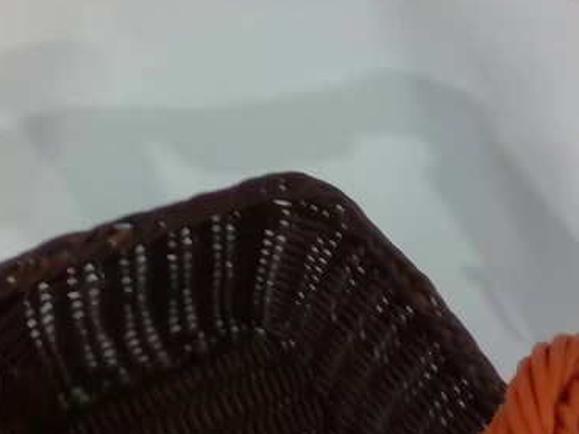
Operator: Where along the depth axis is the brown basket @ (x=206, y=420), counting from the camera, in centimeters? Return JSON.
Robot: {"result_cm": 46.3}
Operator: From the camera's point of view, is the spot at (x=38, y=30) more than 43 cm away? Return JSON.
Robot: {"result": true}
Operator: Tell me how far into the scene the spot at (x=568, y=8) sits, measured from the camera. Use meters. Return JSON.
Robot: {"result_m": 0.750}
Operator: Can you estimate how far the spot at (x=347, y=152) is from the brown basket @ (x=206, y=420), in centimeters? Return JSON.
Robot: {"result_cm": 22.1}
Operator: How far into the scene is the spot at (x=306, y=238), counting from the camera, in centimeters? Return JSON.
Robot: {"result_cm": 46.1}
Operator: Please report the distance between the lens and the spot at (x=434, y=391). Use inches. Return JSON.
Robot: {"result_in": 16.4}
